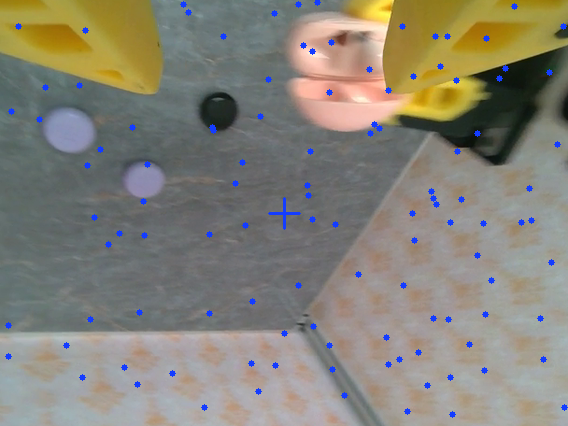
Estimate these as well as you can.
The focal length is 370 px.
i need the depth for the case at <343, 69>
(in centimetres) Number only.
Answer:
14.9
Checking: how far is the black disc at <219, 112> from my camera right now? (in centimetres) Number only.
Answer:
45.6
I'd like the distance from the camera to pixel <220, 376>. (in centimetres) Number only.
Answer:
67.6
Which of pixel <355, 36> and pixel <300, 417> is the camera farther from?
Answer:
pixel <300, 417>
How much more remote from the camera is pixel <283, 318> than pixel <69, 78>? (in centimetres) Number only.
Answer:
45.3
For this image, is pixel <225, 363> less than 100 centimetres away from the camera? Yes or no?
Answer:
yes
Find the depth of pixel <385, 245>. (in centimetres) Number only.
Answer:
83.0
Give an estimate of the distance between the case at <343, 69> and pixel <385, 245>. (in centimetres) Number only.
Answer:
72.3
